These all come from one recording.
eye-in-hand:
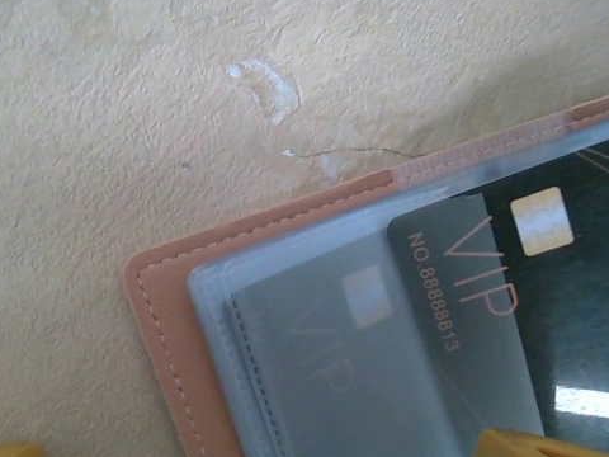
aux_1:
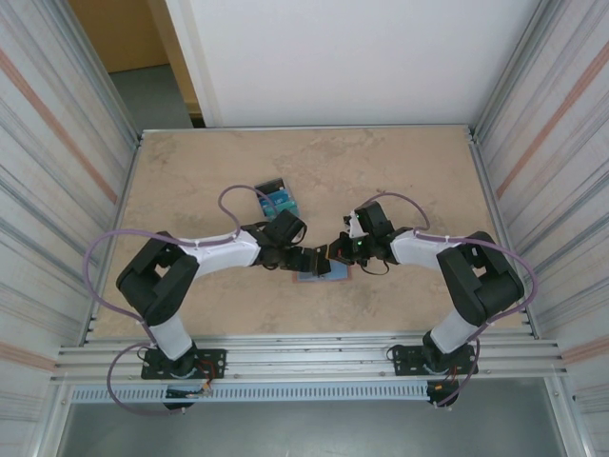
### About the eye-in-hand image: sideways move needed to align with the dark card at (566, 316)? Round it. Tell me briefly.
Looks like 7 cm to the right.

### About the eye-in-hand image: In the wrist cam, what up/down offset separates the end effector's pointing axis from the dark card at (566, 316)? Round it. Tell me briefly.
Target offset 2 cm up.

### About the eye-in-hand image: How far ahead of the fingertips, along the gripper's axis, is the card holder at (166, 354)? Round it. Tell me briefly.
1 cm ahead.

